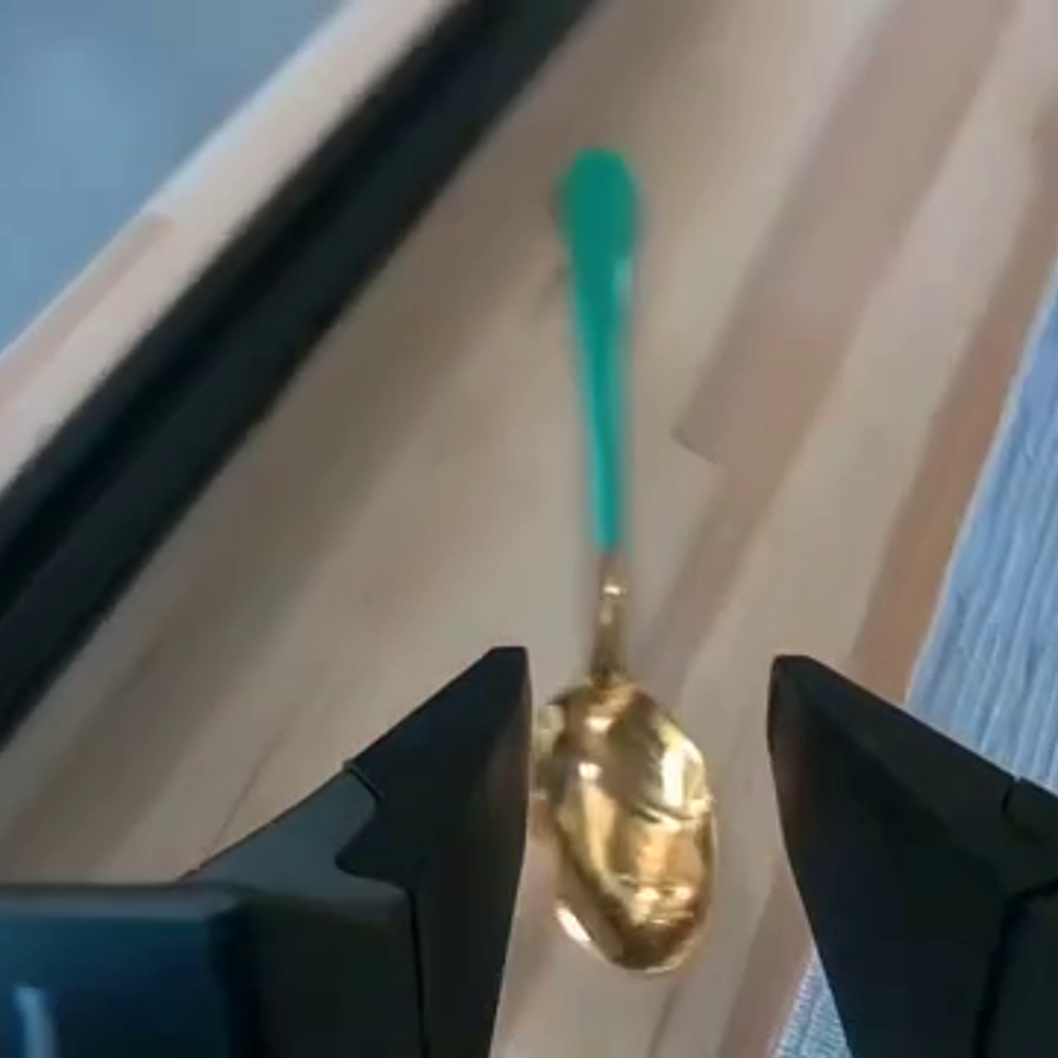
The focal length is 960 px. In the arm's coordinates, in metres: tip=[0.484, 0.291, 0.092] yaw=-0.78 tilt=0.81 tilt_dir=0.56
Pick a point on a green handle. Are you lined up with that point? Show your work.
Green handle: pixel (598, 351)
Going straight down, the gripper lands at: (563, 790)
Error right in the image: about 0.006 m
Error up in the image: about 0.090 m
Image right, in the arm's axes = (cos(yaw), sin(yaw)) = (cos(-0.78), sin(-0.78)) = (0.711, -0.703)
Image up, in the arm's axes = (-sin(yaw), cos(yaw)) = (0.703, 0.711)
Move = error right * image right + error up * image up = 0.006 * (0.711, -0.703) + 0.090 * (0.703, 0.711) = (0.068, 0.060) m
New position = tip + move = (0.484, 0.291) + (0.068, 0.060) = (0.552, 0.351) m
Distance to move = sqrt(0.068^2 + 0.060^2) = 0.091 m
Lined up (within 0.02 m)? 0.091 >= 0.02, so no
